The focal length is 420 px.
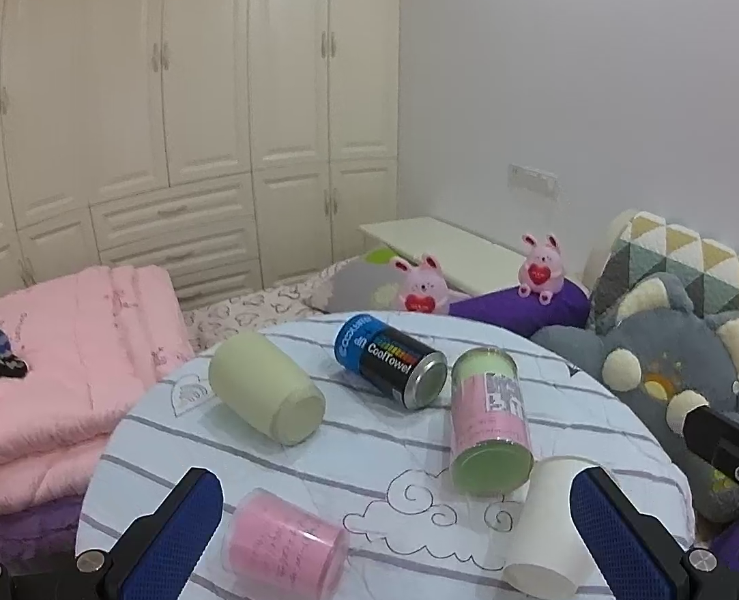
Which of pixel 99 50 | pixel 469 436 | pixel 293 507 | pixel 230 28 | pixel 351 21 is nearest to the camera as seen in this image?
pixel 293 507

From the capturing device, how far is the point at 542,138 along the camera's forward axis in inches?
51.62

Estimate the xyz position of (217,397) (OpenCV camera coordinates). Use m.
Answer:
(-0.162, 0.099, 0.416)

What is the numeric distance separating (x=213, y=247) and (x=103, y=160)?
0.69 m

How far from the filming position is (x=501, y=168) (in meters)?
1.53

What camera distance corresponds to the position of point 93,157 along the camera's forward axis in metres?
1.48

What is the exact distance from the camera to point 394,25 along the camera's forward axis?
72.85 inches

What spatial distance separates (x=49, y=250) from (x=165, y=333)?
1079 mm

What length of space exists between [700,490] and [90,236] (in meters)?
2.24

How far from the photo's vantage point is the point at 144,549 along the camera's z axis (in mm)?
66

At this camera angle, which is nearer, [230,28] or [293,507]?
[293,507]

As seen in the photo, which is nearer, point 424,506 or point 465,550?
point 465,550

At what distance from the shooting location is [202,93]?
1.61 m

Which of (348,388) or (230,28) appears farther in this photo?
(230,28)

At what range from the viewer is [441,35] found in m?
1.62

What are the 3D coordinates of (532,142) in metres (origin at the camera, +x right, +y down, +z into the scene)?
(0.570, -0.581, 1.355)

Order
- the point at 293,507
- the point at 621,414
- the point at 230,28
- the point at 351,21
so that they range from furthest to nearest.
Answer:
the point at 351,21
the point at 230,28
the point at 621,414
the point at 293,507

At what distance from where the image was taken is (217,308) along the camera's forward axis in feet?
5.10

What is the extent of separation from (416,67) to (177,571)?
2.15 m

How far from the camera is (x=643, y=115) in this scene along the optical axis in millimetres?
941

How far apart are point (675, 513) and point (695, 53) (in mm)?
1149

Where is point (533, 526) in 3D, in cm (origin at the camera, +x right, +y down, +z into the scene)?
(10.3, 14.0, 22.2)

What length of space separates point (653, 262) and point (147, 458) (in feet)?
3.49
